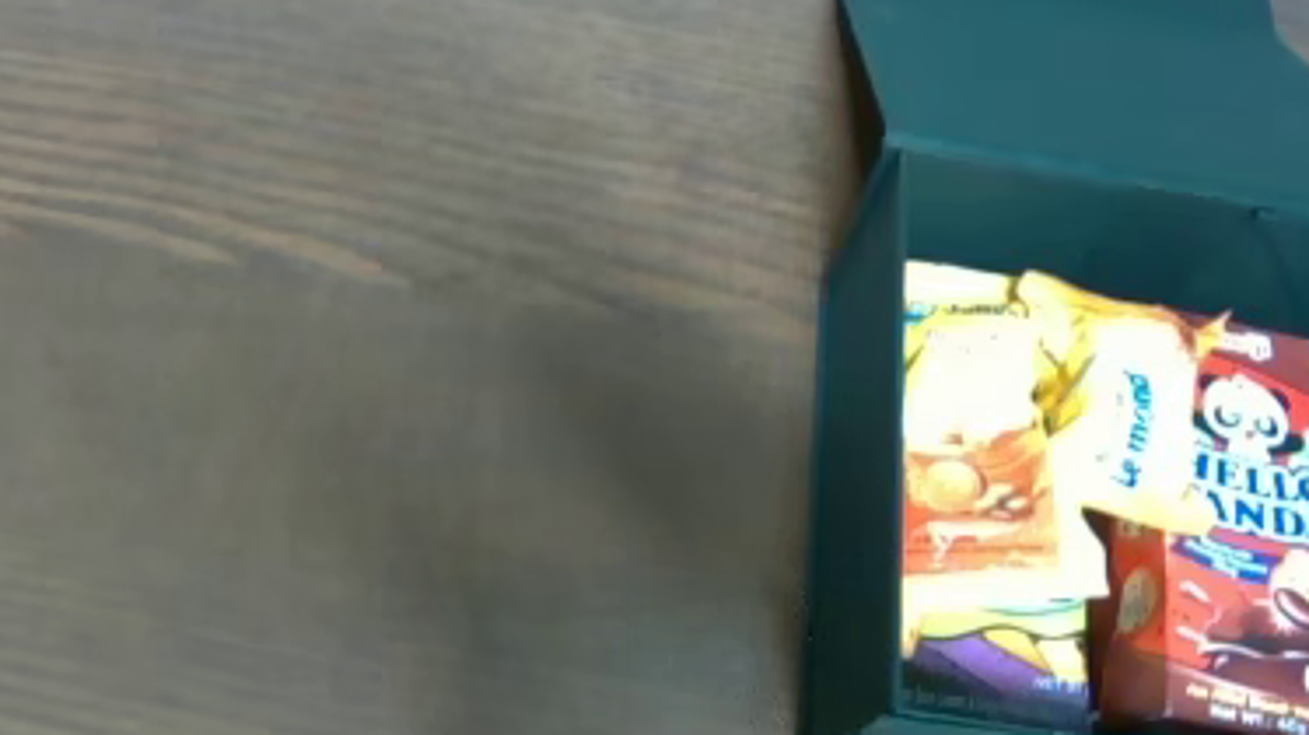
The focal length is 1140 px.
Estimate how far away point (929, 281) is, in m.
0.370
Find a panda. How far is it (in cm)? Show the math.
Position in the image: (1240, 404)
Opposite edges: (1198, 399), (1301, 443)
Apparent size = sqrt((1301 - 1198)**2 + (443 - 399)**2) = 112 px
Physical size ~ 3.6 cm
Distance = focal length * physical size / apparent size = 1140 * 3.6 / 112 = 36.6 cm
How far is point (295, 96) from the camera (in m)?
0.432
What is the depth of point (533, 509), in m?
0.377
